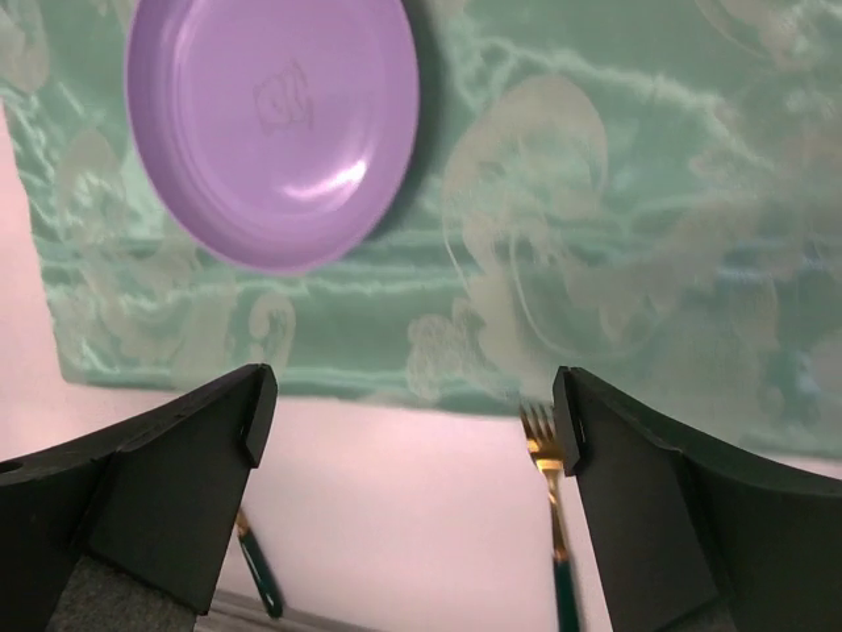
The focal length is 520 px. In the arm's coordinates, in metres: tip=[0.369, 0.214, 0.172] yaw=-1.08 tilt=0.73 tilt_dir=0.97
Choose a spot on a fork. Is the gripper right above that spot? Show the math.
Fork: pixel (540, 428)
Going straight down, the gripper lands at: (527, 289)
Offset right in the image ≈ 0.010 m
Offset up in the image ≈ -0.083 m
Image right, in the arm's axes = (cos(yaw), sin(yaw)) = (cos(-1.08), sin(-1.08)) = (0.471, -0.882)
Image up, in the arm's axes = (-sin(yaw), cos(yaw)) = (0.882, 0.471)
Move = offset right · image right + offset up · image up = 0.010 · (0.471, -0.882) + (-0.083) · (0.882, 0.471) = (-0.068, -0.048) m
Target = tip + move = (0.369, 0.214) + (-0.068, -0.048) = (0.301, 0.166) m
Distance to move = √((-0.068)² + (-0.048)²) = 0.083 m
Lined up (within 0.02 m)? 0.083 ≥ 0.02, so no
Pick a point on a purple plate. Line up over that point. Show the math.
Purple plate: pixel (272, 108)
Going straight down, the gripper lands at: (527, 289)
Offset right in the image ≈ -0.158 m
Offset up in the image ≈ 0.101 m
Image right, in the arm's axes = (cos(yaw), sin(yaw)) = (cos(-1.08), sin(-1.08)) = (0.471, -0.882)
Image up, in the arm's axes = (-sin(yaw), cos(yaw)) = (0.882, 0.471)
Move = offset right · image right + offset up · image up = -0.158 · (0.471, -0.882) + 0.101 · (0.882, 0.471) = (0.015, 0.187) m
Target = tip + move = (0.369, 0.214) + (0.015, 0.187) = (0.384, 0.401) m
Distance to move = √(0.015² + 0.187²) = 0.188 m
Lined up to begin with (within 0.02 m)? 0.188 ≥ 0.02, so no
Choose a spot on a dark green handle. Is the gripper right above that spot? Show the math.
Dark green handle: pixel (566, 595)
Going straight down, the gripper lands at: (527, 289)
Offset right in the image ≈ 0.032 m
Offset up in the image ≈ -0.194 m
Image right, in the arm's axes = (cos(yaw), sin(yaw)) = (cos(-1.08), sin(-1.08)) = (0.471, -0.882)
Image up, in the arm's axes = (-sin(yaw), cos(yaw)) = (0.882, 0.471)
Move = offset right · image right + offset up · image up = 0.032 · (0.471, -0.882) + (-0.194) · (0.882, 0.471) = (-0.156, -0.120) m
Target = tip + move = (0.369, 0.214) + (-0.156, -0.120) = (0.213, 0.094) m
Distance to move = √((-0.156)² + (-0.120)²) = 0.197 m
Lined up (within 0.02 m)? 0.197 ≥ 0.02, so no
